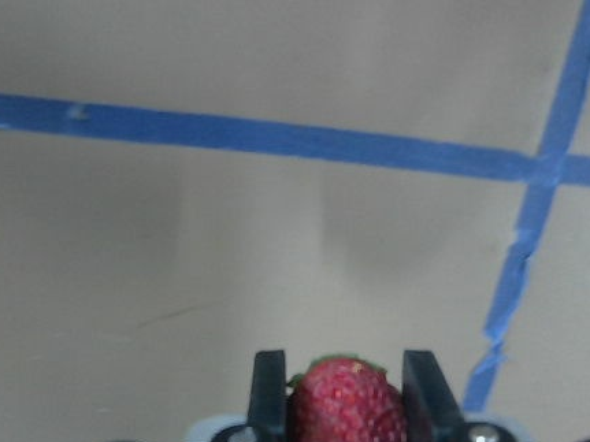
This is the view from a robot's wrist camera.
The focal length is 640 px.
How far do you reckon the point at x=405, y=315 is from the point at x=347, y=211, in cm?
4.4 centimetres
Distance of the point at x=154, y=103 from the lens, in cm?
17.6 centimetres
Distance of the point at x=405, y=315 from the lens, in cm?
21.2 centimetres
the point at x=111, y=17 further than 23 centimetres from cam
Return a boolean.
false
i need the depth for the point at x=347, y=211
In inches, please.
7.6 inches
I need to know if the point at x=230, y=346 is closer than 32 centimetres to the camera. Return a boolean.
true
